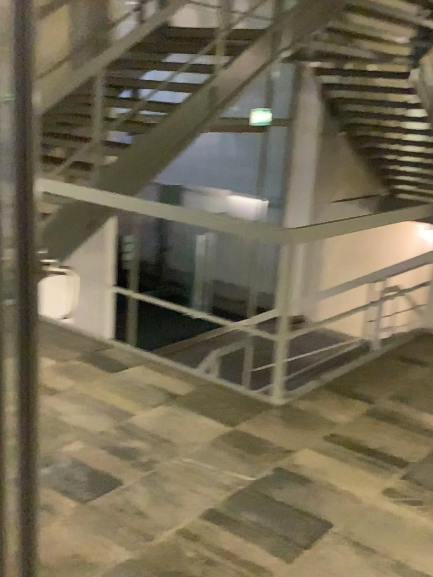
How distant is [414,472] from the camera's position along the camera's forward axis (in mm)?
3061

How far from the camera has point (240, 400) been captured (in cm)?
370

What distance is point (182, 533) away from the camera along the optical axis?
2.53m

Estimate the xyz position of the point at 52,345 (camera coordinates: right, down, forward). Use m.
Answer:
(-0.93, 0.33, 4.17)

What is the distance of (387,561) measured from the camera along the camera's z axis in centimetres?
243

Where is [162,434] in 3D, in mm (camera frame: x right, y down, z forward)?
(-245, 658, 3258)

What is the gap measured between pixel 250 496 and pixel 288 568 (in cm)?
46

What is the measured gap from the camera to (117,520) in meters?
2.58

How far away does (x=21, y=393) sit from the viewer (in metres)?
1.60

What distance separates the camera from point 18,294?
1495 mm

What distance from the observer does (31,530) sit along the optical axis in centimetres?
186

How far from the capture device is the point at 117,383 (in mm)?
3745

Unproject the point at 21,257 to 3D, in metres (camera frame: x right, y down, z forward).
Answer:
(-0.39, -0.06, 1.47)
